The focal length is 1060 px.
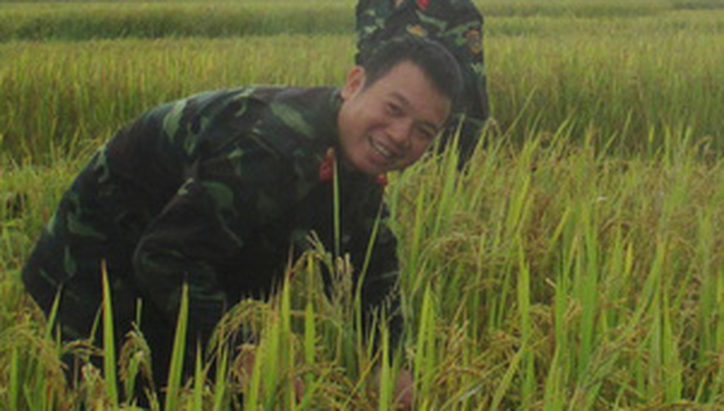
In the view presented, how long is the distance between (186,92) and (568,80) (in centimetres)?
239

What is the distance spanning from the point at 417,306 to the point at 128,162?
0.78 metres

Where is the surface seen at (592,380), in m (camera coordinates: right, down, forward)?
(0.32, 0.25, 1.55)

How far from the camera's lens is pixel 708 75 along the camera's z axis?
21.6ft

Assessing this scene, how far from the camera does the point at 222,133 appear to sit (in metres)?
2.14

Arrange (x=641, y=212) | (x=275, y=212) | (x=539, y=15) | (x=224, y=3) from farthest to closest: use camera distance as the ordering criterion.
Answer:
(x=224, y=3) > (x=539, y=15) > (x=641, y=212) > (x=275, y=212)

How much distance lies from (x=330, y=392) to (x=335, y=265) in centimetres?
32

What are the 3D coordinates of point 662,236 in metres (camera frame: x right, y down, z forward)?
(0.70, 0.07, 2.56)

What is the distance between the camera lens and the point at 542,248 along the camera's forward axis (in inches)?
116

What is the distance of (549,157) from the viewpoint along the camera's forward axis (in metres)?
4.08

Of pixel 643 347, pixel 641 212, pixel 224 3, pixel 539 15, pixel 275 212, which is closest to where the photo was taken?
pixel 643 347

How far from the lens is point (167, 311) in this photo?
201 cm

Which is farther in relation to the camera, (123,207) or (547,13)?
(547,13)

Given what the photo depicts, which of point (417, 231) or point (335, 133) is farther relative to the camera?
point (417, 231)

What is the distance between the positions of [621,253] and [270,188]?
100cm

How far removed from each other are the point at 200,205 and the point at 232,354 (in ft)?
1.08

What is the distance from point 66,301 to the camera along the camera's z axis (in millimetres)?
2401

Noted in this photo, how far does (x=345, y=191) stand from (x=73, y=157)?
356 cm

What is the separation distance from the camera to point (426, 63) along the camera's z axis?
2026 millimetres

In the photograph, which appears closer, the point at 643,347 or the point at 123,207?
the point at 643,347

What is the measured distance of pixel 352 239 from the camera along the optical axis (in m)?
2.35

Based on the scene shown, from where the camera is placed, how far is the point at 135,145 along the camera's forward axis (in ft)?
7.68

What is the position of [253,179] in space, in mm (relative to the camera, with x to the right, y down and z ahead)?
(-214, -53, 2069)
